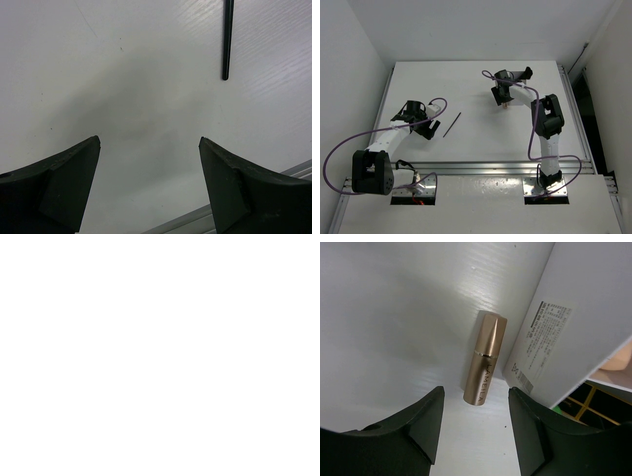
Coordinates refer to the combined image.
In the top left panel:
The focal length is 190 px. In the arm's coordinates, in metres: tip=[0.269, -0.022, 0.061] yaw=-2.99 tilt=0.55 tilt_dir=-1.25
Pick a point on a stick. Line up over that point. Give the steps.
Stick: at (227, 39)
Where the gripper would land: (156, 117)
Error right in the picture ~ 0.063 m
Error up in the picture ~ 0.076 m
Picture right, in the arm's axes = (cos(yaw), sin(yaw)) = (cos(-2.99), sin(-2.99)) = (-0.989, -0.151)
Picture up, in the arm's axes = (-sin(yaw), cos(yaw)) = (0.151, -0.989)
Move = error right * picture right + error up * picture up = 0.063 * (-0.989, -0.151) + 0.076 * (0.151, -0.989) = (-0.051, -0.085) m
Target = tip + move = (0.269, -0.022) + (-0.051, -0.085) = (0.218, -0.107) m
Distance to move = sqrt((-0.051)**2 + (-0.085)**2) = 0.099 m
Lined up before moving (within 0.02 m)? 0.099 >= 0.02, so no
